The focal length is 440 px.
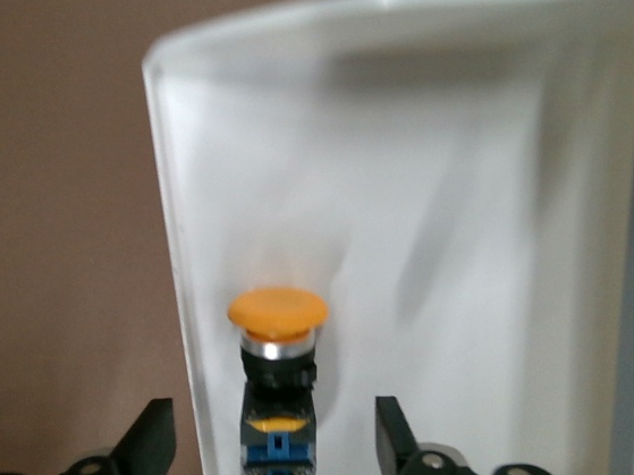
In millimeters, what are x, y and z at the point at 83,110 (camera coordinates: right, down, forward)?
(-197, -107, 365)

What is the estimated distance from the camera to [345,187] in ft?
0.593

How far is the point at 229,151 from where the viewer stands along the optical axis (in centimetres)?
18.0

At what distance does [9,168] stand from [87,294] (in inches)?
4.99

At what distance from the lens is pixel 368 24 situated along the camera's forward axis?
136mm

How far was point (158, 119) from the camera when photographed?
16.8cm

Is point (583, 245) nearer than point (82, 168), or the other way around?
point (583, 245)

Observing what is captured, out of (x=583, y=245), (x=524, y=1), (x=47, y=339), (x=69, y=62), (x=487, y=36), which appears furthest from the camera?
(x=47, y=339)

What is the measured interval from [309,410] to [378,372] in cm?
4.5

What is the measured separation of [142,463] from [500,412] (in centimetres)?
16.1

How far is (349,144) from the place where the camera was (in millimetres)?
175

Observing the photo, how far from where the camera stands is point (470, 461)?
212 millimetres

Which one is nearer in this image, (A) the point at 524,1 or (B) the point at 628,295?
(A) the point at 524,1

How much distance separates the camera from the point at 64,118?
1.195 feet

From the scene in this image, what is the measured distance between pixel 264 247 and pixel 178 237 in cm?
3.7

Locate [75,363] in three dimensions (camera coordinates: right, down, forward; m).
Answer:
(-0.233, 0.121, 0.410)

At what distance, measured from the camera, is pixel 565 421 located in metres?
0.198

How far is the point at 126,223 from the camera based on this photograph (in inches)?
15.26

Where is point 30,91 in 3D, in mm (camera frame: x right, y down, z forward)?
(-238, -121, 357)

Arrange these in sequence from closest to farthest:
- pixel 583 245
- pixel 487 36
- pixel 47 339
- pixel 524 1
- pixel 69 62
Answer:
pixel 524 1 → pixel 487 36 → pixel 583 245 → pixel 69 62 → pixel 47 339

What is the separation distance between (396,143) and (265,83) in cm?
5.5

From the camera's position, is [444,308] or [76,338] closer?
[444,308]

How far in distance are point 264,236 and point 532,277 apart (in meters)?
0.115
